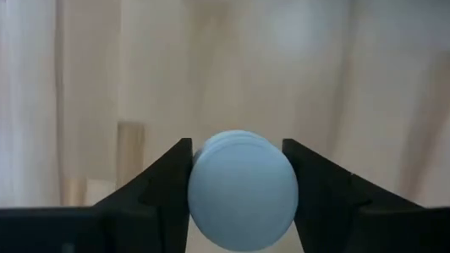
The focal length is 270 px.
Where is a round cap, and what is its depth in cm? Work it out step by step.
Pixel: (242, 194)
Edges: (188, 191), (298, 191)
Size in pixels = 298 - 188 = 110 px
Real size ≈ 3.4 cm
Distance from the camera = focal length · real size / size in pixels = 270 · 3.4 / 110 = 8.3 cm
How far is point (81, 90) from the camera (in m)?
0.21
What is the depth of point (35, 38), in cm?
20.4
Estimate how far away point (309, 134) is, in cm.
20.2
